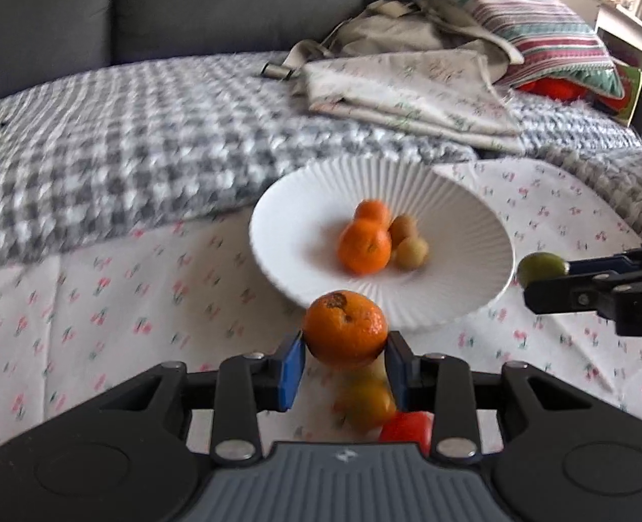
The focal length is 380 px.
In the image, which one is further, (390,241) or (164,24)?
(164,24)

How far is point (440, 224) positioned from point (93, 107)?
479 mm

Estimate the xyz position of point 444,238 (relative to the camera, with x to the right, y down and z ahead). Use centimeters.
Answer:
(11.2, -2.0, 32.8)

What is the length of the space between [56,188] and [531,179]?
54.5 centimetres

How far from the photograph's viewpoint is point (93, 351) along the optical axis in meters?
0.24

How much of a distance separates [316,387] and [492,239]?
0.19 meters

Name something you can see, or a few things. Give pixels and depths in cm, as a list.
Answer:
- orange mandarin [345,329]: 14.2 cm
- striped pillow [543,42]: 51.8 cm
- green fruit [543,267]: 17.5 cm
- grey checked blanket [123,153]: 33.3 cm
- white ribbed plate [461,224]: 32.8 cm

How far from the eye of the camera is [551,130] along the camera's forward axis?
0.52 metres

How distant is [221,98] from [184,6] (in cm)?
40.0

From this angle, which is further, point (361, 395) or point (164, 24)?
point (164, 24)

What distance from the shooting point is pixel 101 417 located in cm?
6.5

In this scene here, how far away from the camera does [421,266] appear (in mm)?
314

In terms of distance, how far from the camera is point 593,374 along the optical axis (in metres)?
0.23

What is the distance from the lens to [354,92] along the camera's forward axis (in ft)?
1.42

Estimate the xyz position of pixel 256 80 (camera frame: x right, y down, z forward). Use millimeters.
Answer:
(-108, -288, 548)

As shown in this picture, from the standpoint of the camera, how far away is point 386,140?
1.377 ft

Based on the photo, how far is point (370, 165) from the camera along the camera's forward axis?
1.226ft

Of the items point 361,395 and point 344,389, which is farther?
point 344,389
